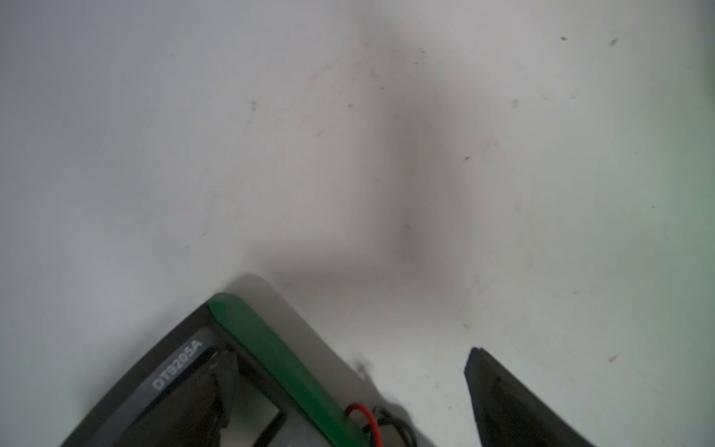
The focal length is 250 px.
Q1. What distance is the green-edged multimeter @ (262, 348) from the camera at in meters? A rough figure will do. Reply in plain English.
A1. The distance from the camera to the green-edged multimeter @ (262, 348) comes out to 0.10 m.

Q2. the surface at (579, 198) vs the surface at (376, 75), which is further away
Reply in plain English.
A2. Of the surface at (579, 198) and the surface at (376, 75), the one sitting further away is the surface at (579, 198).

Q3. What is the distance between the camera and the surface at (619, 135) in meters? A rough figure will do. Reply in plain English.
A3. The camera is separated from the surface at (619, 135) by 0.16 m.

Q4. Is the surface at (246, 416) at less than 0.26 m from the camera?
A4. yes

Q5. From the camera, how far is the surface at (525, 30) in meters? A rough figure will do. Reply in plain English.
A5. The surface at (525, 30) has a depth from the camera of 0.15 m.

Q6. Determine whether the surface at (554, 322) is positioned at a distance of less than 0.2 m from the camera.
A6. yes

Q7. If I'm looking through this camera, how far away is the surface at (386, 27) in meters? A rough figure will do. Reply in plain English.
A7. Looking through the camera, the surface at (386, 27) is about 0.13 m away.

Q8. How long would a straight line from the surface at (579, 198) to the green-edged multimeter @ (262, 348) be in meters? A rough figure will do. Reply in plain English.
A8. The surface at (579, 198) and the green-edged multimeter @ (262, 348) are 0.19 m apart.

